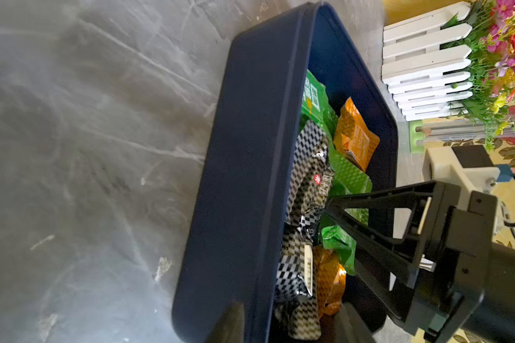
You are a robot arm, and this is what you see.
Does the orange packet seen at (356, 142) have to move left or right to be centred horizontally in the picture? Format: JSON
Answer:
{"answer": "left"}
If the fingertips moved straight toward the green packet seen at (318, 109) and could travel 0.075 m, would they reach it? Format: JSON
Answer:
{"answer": false}
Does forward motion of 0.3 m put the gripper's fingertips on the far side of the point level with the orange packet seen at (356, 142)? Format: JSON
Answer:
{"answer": true}
